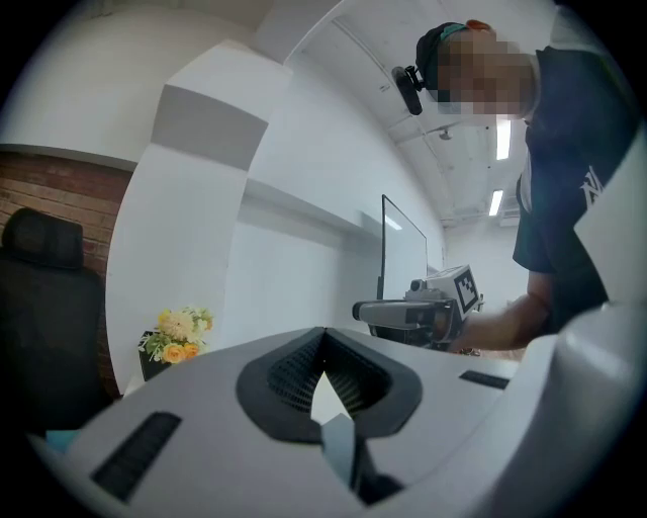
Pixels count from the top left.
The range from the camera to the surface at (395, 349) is 72 millimetres.
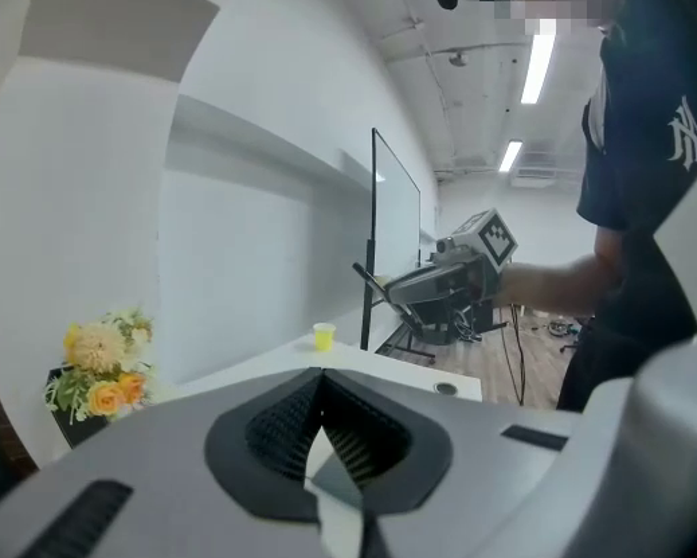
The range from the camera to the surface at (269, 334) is 829 millimetres.
